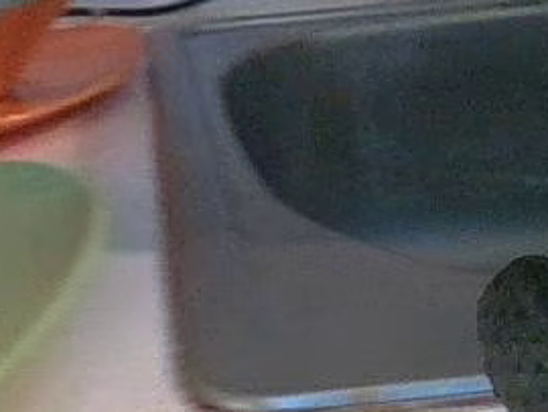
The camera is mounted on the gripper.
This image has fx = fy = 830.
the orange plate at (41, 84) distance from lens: 0.405 meters
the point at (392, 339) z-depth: 0.187 meters
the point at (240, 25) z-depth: 0.523 meters
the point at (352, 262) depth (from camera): 0.227 meters
